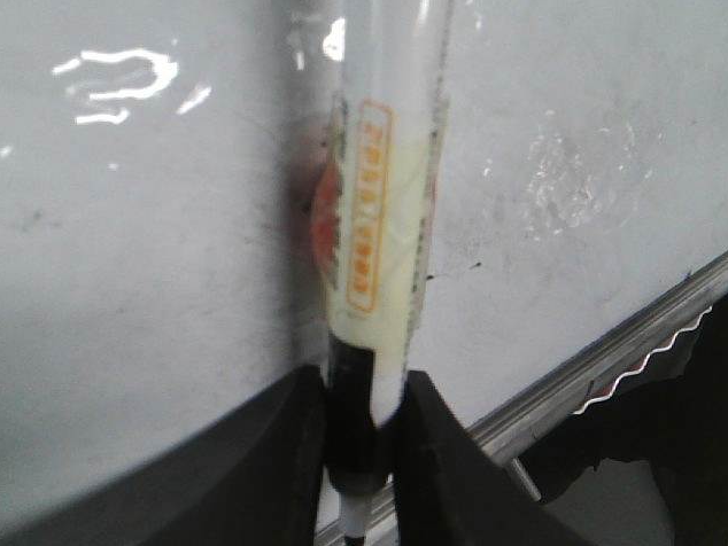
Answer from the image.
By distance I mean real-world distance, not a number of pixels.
line length the spot at (430, 24) to the spot at (171, 104)	42 millimeters
lens-to-spot at (171, 104) distance	89 millimeters
measured distance the spot at (162, 232) to the spot at (37, 466)	44 millimeters
the spot at (162, 232) camera range	95 millimeters
